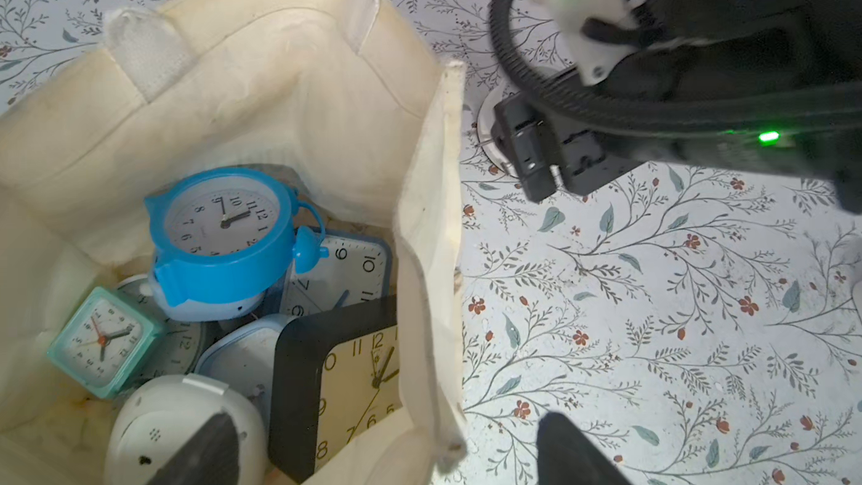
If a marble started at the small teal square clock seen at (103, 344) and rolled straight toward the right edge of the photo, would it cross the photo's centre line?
yes
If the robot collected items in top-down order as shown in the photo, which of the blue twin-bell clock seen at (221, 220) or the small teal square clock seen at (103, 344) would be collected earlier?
the blue twin-bell clock
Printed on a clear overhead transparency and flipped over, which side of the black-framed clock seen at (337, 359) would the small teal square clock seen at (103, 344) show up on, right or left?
right
